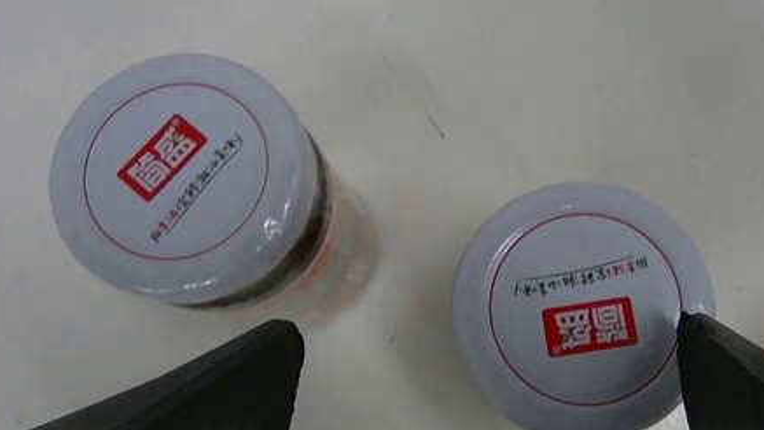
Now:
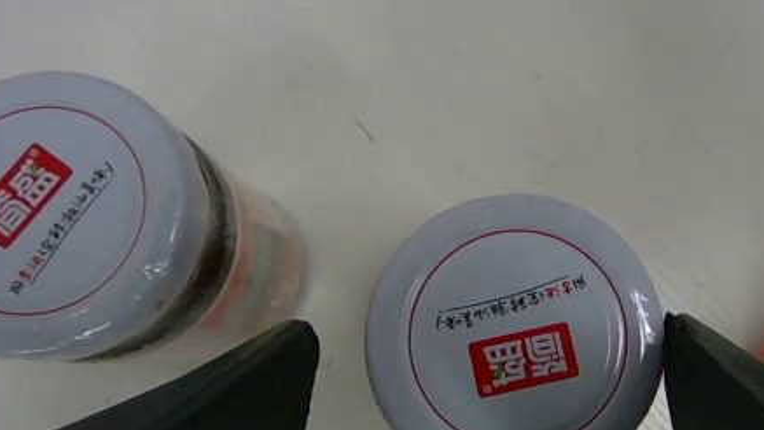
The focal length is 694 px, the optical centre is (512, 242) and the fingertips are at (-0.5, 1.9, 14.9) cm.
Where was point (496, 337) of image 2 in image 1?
[567, 305]
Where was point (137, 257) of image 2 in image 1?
[258, 216]
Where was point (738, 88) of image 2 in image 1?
out of view
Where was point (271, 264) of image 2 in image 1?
[353, 241]
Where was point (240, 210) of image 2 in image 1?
[335, 187]
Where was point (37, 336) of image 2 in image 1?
[168, 278]
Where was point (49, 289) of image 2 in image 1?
[183, 238]
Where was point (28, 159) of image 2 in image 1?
[171, 127]
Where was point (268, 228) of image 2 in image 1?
[352, 208]
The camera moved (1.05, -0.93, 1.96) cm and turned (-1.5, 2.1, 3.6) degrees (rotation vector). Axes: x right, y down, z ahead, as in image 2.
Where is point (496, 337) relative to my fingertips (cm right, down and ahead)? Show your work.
Match in image 1: (567, 305)
Lens distortion: small
With the camera's turn undone = (567, 305) rotated by (1.5, -2.1, -3.6) degrees = (545, 284)
Shift in y = 284 - 337 = -53 px
Pixels from centre = 284 - 242 = 42 px
Depth = (focal length · move down - pixels from centre · move ahead) / shift = (694 · (-0.93) - 42 · 1.96) / (-53) = (-645.42 - 82.32) / (-53) = -727.74 / (-53) = 13.7 cm
Right of the camera = (x - centre x) · depth / focal length = (496 - 512) · 13.7 / 694 = -0.3 cm
Down from the camera = (y - centre y) · depth / focal length = (337 - 242) · 13.7 / 694 = 1.9 cm
From the fingertips = (right, down, depth) - fingertips = (-0.3, 1.9, 13.7) - (-0.5, 1.9, 14.9) = (0.2, 0.0, -1.2) cm
Between the fingers? yes
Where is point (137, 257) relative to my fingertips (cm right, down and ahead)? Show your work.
Match in image 1: (258, 216)
Lens distortion: small
With the camera's turn undone = (258, 216) rotated by (1.5, -2.1, -3.6) degrees = (227, 214)
Shift in x = 227 - 137 = 90 px
Pixels from centre = 227 - 512 = -285 px
Depth = (focal length · move right - pixels from centre · move ahead) / shift = (694 · 1.05 - (-285) · 1.96) / 90 = (728.7 - (-558.6)) / 90 = 1287.3 / 90 = 14.3 cm
Right of the camera = (x - centre x) · depth / focal length = (137 - 512) · 14.3 / 694 = -7.7 cm
Down from the camera = (y - centre y) · depth / focal length = (257 - 242) · 14.3 / 694 = 0.3 cm
From the fingertips = (right, down, depth) - fingertips = (-7.7, 0.3, 14.3) - (-0.5, 1.9, 14.9) = (-7.2, -1.6, -0.6) cm
Between the fingers? no
